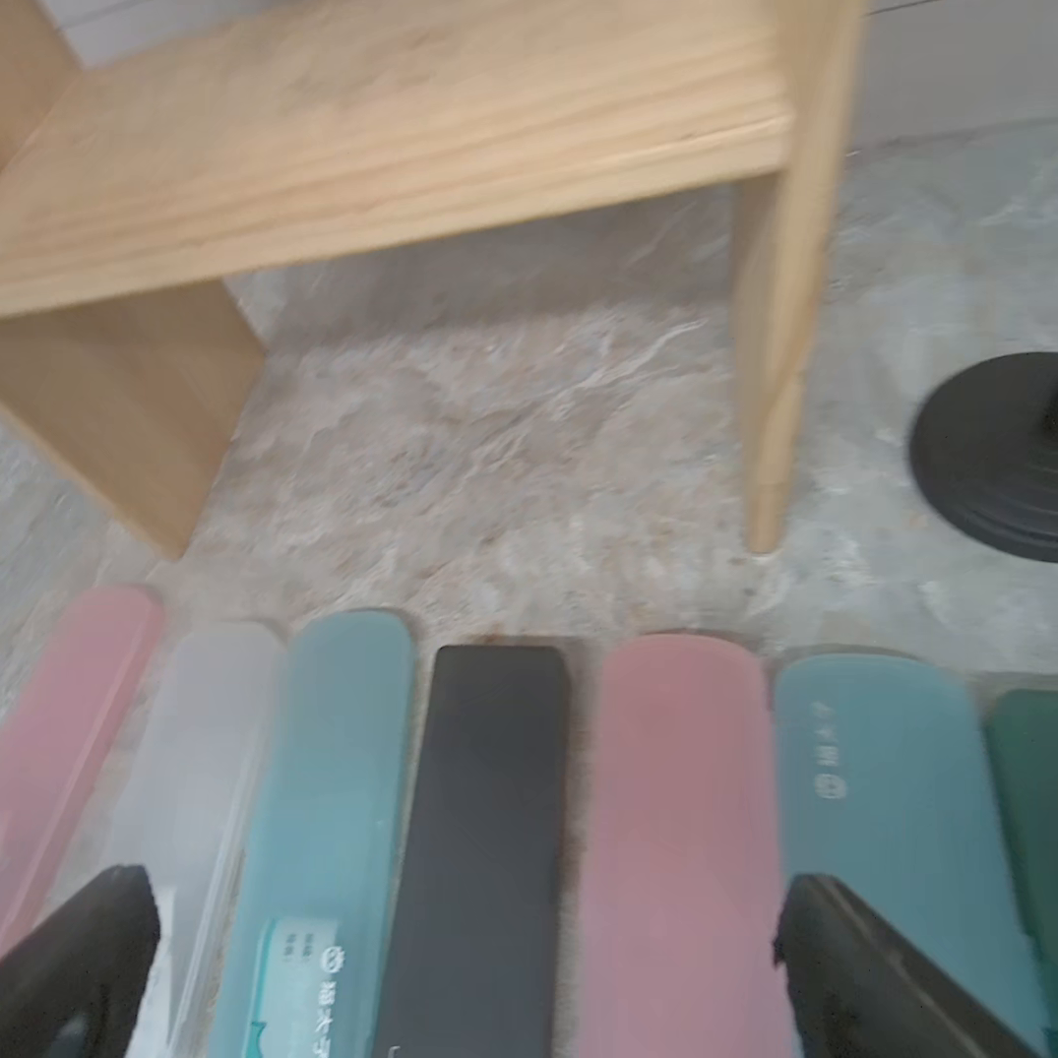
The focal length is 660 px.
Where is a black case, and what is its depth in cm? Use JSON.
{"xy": [468, 985], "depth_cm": 27.4}
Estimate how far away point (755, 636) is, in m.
0.33
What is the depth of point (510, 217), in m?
0.22
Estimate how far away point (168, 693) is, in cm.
42.5
